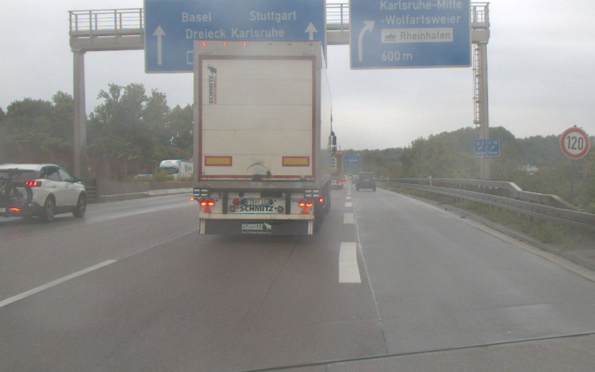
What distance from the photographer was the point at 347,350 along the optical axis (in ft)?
22.4

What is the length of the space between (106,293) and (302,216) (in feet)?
19.9

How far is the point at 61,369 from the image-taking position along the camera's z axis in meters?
6.26

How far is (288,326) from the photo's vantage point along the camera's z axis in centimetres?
795

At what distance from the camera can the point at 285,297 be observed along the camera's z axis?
9.50 m

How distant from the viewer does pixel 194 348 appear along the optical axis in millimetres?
6938

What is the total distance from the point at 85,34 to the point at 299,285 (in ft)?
108

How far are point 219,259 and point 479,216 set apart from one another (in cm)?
1388

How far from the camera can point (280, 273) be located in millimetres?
11891

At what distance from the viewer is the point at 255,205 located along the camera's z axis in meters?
15.5

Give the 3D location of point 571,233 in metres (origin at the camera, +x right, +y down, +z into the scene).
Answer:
(5.79, 0.97, 16.73)

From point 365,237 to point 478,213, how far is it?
9.74 meters

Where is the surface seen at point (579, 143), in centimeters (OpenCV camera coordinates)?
(695, -98, 1944)

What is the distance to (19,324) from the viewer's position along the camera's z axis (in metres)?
8.03

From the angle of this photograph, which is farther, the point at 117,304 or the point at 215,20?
the point at 215,20

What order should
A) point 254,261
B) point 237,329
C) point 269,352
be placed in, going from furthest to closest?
point 254,261
point 237,329
point 269,352

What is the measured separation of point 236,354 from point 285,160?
883 cm

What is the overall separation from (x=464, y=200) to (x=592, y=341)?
27.8 metres

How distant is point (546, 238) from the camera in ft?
53.3

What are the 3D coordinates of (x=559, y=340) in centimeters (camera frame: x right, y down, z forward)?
(235, 132, 714)

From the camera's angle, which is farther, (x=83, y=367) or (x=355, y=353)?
(x=355, y=353)

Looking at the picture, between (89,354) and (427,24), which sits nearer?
(89,354)

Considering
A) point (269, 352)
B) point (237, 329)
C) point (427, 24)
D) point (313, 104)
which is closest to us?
point (269, 352)
